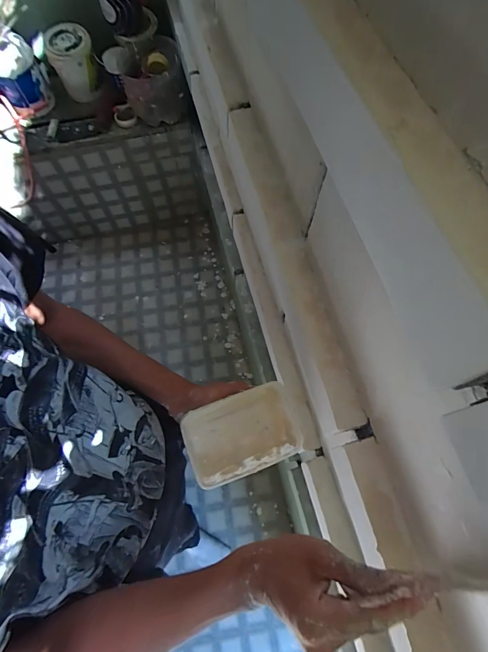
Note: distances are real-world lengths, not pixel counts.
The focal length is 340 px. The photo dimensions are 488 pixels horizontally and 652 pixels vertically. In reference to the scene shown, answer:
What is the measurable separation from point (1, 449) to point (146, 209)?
1633mm

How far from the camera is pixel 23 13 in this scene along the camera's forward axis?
1.209 meters

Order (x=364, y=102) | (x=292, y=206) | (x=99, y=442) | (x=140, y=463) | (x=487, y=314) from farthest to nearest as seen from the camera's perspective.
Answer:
(x=292, y=206) > (x=140, y=463) > (x=99, y=442) > (x=364, y=102) > (x=487, y=314)

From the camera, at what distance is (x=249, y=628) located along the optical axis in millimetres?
1238

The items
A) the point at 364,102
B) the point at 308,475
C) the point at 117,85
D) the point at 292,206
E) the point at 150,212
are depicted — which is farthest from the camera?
the point at 150,212

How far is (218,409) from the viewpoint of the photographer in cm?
54.9

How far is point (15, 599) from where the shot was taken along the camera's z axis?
0.246m

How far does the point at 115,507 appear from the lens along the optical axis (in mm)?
383

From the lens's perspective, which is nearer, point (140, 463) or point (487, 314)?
point (487, 314)

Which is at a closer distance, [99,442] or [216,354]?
[99,442]

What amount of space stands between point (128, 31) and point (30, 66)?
0.377 metres

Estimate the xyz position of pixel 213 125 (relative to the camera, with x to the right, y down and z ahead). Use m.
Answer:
(-0.088, -0.585, 1.000)

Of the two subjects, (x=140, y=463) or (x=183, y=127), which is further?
(x=183, y=127)

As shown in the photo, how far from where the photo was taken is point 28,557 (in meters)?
0.266

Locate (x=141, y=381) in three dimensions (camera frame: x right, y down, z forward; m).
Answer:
(-0.157, 0.085, 0.526)

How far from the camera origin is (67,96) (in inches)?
53.94

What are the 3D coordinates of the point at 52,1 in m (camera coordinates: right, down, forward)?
(-0.681, -1.150, 1.215)

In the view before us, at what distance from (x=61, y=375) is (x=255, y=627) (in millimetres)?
1399

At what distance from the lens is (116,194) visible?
5.193 feet

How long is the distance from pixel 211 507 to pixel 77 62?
1765 mm

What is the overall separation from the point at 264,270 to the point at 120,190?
3.628 feet

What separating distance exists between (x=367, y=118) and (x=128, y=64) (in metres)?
1.437

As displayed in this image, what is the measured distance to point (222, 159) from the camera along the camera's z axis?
96.6cm
